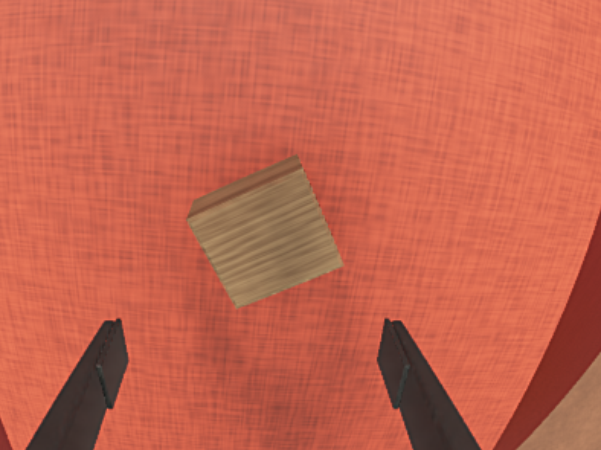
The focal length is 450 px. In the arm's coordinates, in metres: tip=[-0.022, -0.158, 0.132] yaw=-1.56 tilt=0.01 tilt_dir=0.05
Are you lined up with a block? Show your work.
Block: pixel (264, 232)
Going straight down, the gripper lands at: (253, 248)
Gap right in the picture ~ 0.004 m
Gap up in the picture ~ 0.007 m
Picture right, in the arm's axes = (cos(yaw), sin(yaw)) = (cos(-1.56), sin(-1.56)) = (0.011, -1.000)
Picture up, in the arm's axes = (-sin(yaw), cos(yaw)) = (1.000, 0.011)
Move = gap right * picture right + gap up * picture up = 0.004 * (0.011, -1.000) + 0.007 * (1.000, 0.011) = (0.007, -0.004) m
New position = tip + move = (-0.022, -0.158) + (0.007, -0.004) = (-0.015, -0.162) m
Distance to move = sqrt(0.007**2 + (-0.004)**2) = 0.008 m
Lined up (within 0.02 m)? 0.008 < 0.02, so yes
